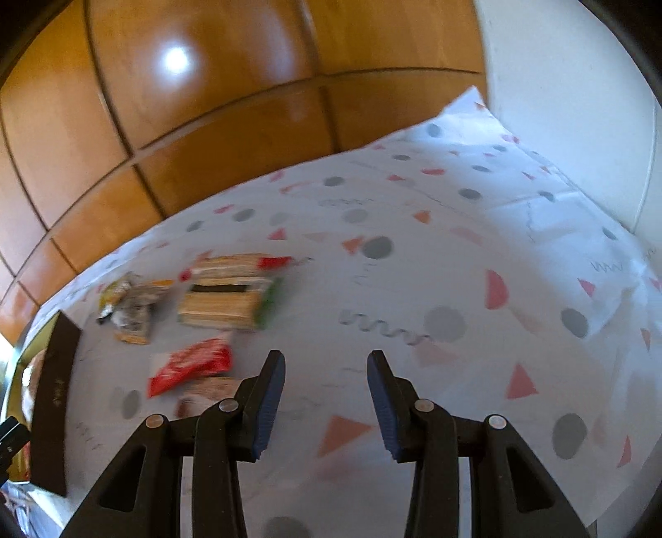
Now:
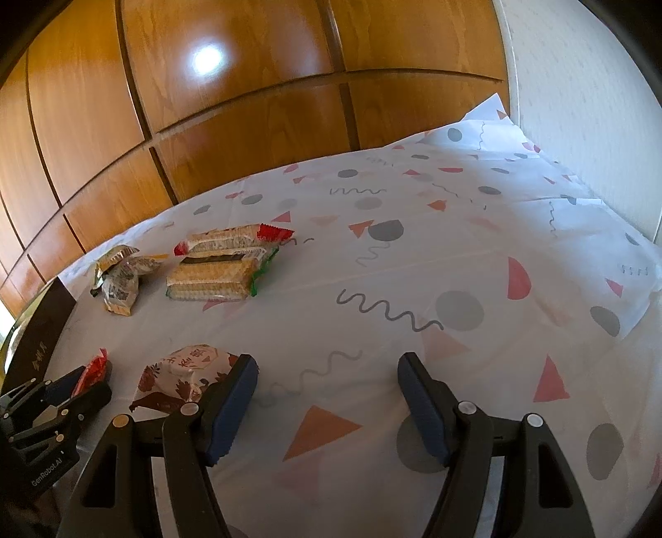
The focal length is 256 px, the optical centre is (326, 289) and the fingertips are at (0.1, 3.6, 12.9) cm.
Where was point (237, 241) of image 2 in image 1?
[240, 271]
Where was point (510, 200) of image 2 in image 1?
[490, 204]
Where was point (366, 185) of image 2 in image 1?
[352, 195]
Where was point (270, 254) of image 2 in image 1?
[273, 283]
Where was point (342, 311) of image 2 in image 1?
[345, 330]
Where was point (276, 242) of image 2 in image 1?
[276, 269]
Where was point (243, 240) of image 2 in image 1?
[245, 269]
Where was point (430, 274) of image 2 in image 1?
[419, 291]
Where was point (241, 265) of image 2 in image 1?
[248, 298]
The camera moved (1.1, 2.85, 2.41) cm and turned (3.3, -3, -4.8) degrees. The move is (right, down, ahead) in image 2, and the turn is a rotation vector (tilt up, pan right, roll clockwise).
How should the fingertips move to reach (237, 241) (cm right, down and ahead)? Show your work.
In image 1: (240, 271)
Lens distortion: small
Corrected for the turn = (240, 271) rotated by (-3.3, 3, 4.8) degrees = (256, 279)
Shift in y = 279 − 241 = 38 px
Pixels from centre = 279 − 289 = -10 px
Depth = (focal length × move down − pixels from centre × move ahead) ÷ shift = (256 × 2.85 − (-10) × 2.41) ÷ 38 = (729.6 − (-24.1)) ÷ 38 = 753.7 ÷ 38 = 19.8 cm
Right of the camera ≈ -7.2 cm
Down from the camera ≈ -3.9 cm
Offset = (right, down, depth) − fingertips = (-7.2, -3.9, 19.8) − (0.1, 3.6, 12.9) = (-7.3, -7.5, 6.9) cm
Would closing now pinch that exact spot? no
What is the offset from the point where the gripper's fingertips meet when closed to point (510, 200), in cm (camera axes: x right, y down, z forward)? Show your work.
In image 1: (490, 204)
Lens distortion: too large to triangulate
Estimated depth ≈ 22.1 cm
Right of the camera ≈ 21.0 cm
Down from the camera ≈ -10.2 cm
Offset = (right, down, depth) − fingertips = (21.0, -10.2, 22.1) − (0.1, 3.6, 12.9) = (20.9, -13.8, 9.2) cm
Would closing now pinch that exact spot? no
